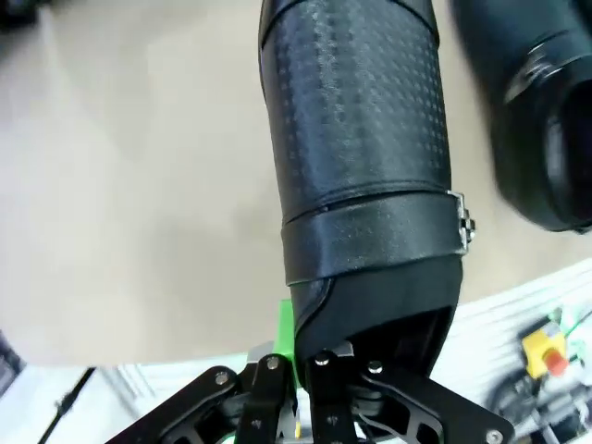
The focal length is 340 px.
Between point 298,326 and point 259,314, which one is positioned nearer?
point 298,326

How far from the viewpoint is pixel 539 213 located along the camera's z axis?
0.205m

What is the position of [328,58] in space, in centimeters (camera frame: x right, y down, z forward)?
(1.0, -5.5, 10.1)

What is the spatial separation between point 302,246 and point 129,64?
0.227 meters

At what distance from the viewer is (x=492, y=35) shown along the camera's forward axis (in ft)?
0.589

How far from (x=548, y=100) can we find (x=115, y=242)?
367mm

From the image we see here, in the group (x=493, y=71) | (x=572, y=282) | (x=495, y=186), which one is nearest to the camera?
(x=493, y=71)

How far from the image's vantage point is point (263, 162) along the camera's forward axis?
0.849 ft

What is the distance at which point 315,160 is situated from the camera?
106 millimetres

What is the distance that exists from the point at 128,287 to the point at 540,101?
380mm

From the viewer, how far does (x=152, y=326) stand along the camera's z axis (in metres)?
0.321

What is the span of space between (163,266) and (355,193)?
24.6 centimetres

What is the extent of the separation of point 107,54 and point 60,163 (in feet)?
0.368

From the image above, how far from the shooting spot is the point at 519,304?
1.528ft

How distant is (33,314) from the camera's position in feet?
1.070

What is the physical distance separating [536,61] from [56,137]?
1.269ft

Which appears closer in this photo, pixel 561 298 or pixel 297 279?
pixel 297 279

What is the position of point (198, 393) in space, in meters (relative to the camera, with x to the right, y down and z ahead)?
(-0.032, 0.054, 0.098)

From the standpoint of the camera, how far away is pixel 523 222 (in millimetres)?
275

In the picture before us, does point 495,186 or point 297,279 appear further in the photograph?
point 495,186

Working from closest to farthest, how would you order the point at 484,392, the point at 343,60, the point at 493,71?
the point at 343,60
the point at 493,71
the point at 484,392

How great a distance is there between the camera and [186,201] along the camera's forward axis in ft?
0.892

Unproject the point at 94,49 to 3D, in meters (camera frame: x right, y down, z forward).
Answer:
(-0.170, -0.150, 0.219)
